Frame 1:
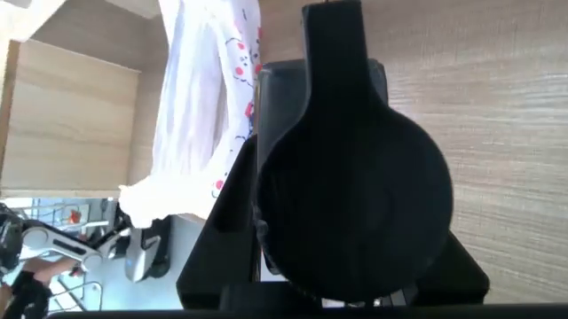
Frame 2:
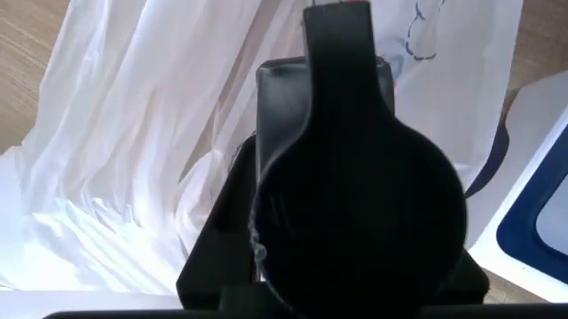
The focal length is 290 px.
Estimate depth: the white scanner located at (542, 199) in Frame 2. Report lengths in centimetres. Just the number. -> 12.7
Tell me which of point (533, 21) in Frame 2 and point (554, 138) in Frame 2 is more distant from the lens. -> point (533, 21) in Frame 2
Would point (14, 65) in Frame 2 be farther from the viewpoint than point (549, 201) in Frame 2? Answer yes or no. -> Yes.
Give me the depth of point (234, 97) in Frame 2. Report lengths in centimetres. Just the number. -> 22.4
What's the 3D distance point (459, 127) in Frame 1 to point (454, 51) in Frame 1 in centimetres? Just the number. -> 8.5
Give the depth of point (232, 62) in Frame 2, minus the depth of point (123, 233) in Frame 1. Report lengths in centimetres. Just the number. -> -169.9
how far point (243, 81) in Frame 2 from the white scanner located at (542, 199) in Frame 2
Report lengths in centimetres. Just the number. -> 19.1
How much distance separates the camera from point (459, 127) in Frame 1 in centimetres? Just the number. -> 29.7
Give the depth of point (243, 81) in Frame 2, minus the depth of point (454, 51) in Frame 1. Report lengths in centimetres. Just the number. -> -8.7
